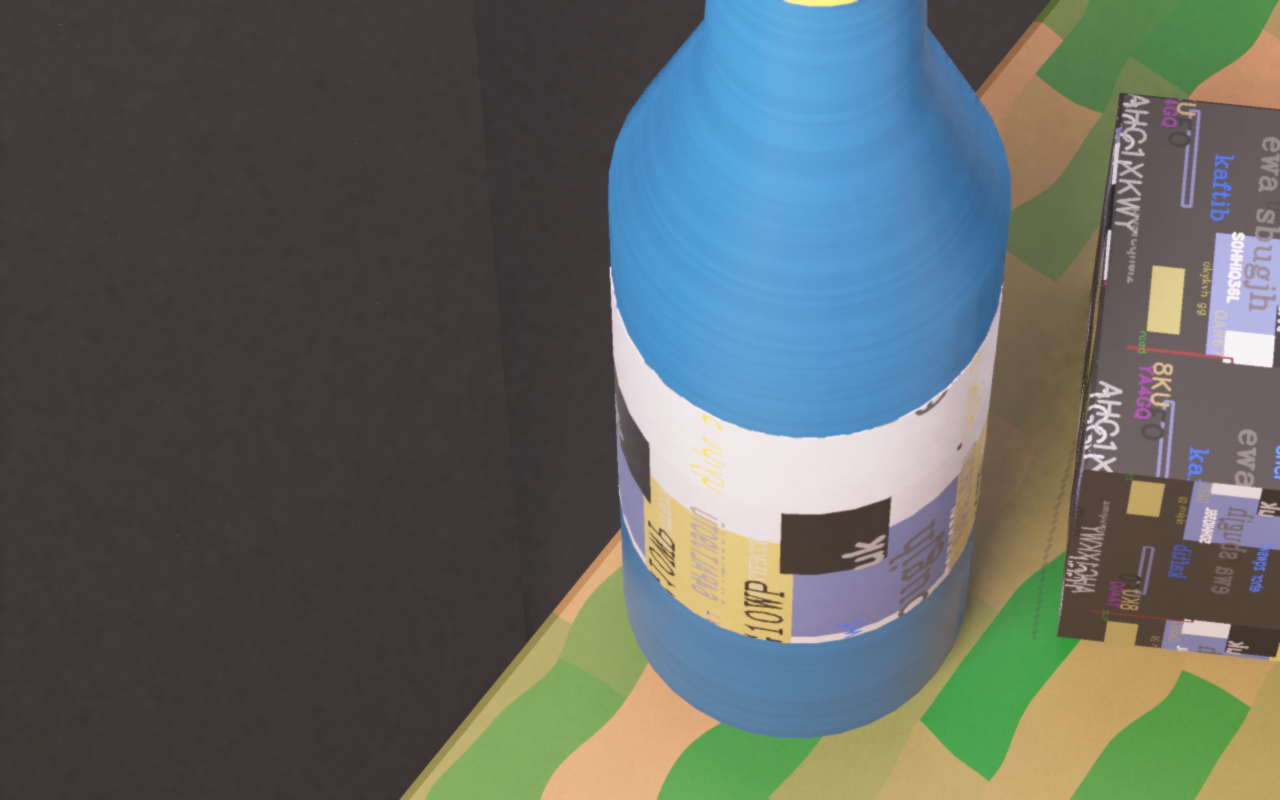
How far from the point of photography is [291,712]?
5.048 ft

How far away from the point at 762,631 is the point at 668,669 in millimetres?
40

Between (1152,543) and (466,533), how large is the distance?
803mm

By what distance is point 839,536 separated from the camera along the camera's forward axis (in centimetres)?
75.9

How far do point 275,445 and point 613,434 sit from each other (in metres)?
0.388

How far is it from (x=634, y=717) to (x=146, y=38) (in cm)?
38.1

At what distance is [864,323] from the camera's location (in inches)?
27.65

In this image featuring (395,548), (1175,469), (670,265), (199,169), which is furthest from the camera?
(395,548)

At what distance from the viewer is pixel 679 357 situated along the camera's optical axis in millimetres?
720

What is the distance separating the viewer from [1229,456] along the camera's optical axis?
77.8 centimetres

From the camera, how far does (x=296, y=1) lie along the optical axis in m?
1.230

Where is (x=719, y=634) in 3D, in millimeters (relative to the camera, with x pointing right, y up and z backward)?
(13, -39, -799)

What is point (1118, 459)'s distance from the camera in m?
0.778

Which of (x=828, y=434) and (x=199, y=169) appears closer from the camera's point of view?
(x=828, y=434)

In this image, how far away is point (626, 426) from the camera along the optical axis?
2.518 ft

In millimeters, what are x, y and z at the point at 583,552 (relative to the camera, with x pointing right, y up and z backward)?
(-20, -55, -1748)

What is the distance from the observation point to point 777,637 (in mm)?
793

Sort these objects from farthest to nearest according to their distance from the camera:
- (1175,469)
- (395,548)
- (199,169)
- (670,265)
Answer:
(395,548)
(199,169)
(1175,469)
(670,265)

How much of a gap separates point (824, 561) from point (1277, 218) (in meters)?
0.099

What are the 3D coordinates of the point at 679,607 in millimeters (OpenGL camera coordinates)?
(7, -34, -800)

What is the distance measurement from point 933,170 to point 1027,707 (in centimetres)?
16.6

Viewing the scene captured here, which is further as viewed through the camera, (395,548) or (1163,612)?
(395,548)
